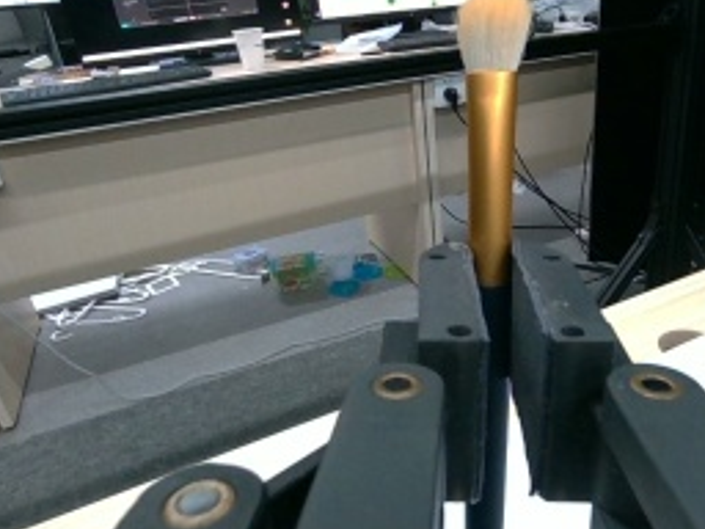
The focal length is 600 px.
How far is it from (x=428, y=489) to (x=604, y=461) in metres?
0.029

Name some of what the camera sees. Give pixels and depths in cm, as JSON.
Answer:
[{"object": "makeup brush", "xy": [491, 128], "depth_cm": 9.9}]

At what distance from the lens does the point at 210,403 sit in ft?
5.267

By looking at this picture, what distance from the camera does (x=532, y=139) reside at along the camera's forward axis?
5.624ft

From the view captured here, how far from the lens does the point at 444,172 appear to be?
1740mm

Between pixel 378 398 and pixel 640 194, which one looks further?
pixel 640 194

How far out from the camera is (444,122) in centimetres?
166.6

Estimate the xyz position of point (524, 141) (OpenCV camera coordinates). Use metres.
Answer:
(0.510, -0.363, 1.710)

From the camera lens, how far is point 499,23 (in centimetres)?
9.4

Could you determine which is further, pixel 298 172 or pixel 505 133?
pixel 298 172

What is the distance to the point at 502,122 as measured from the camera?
9.9 cm

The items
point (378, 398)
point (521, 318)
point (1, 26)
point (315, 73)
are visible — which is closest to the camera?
point (378, 398)

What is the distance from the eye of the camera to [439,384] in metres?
0.072

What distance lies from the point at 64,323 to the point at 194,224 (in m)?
0.815

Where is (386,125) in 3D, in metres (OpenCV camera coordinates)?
(0.096, -0.373, 1.601)

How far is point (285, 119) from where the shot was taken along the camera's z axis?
1.517 meters

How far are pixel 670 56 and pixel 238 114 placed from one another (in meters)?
1.015

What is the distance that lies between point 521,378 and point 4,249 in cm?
158.9
